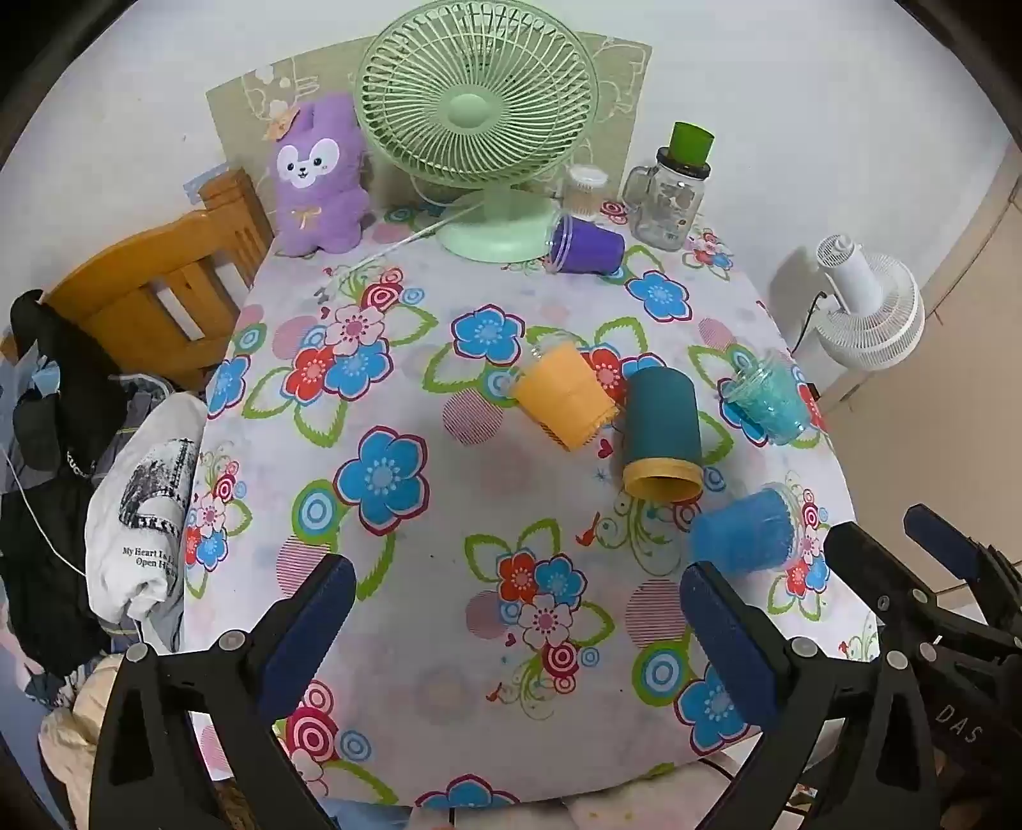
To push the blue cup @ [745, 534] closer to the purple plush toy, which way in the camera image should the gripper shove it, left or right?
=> Left
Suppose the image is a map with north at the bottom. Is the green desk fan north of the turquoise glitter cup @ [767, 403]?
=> No
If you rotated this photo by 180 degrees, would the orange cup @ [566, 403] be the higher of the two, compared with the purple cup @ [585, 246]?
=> Yes
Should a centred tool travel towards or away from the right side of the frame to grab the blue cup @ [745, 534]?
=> Towards
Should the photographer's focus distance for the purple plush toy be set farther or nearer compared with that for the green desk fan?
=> Farther
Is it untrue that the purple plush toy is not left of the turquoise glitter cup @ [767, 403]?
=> Yes
